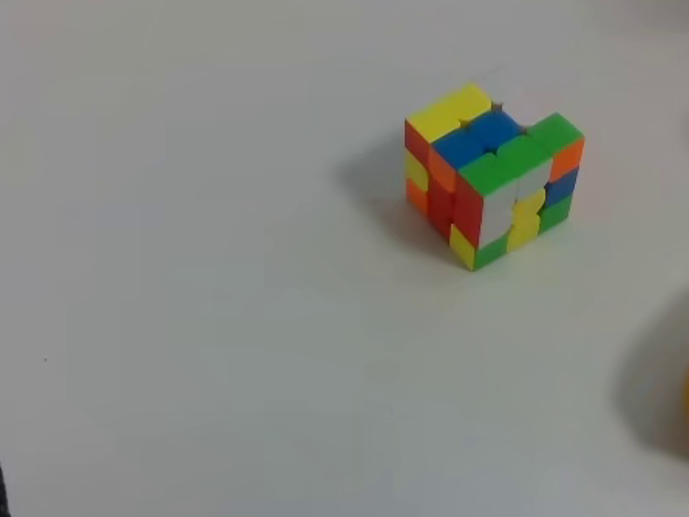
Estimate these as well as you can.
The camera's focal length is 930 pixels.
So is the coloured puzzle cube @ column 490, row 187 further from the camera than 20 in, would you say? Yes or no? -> no
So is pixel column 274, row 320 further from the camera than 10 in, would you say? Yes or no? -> yes
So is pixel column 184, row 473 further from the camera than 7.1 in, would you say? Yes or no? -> yes
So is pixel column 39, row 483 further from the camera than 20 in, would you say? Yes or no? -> no
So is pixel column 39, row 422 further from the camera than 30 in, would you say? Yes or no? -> no
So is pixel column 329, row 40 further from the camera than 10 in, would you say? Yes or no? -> yes
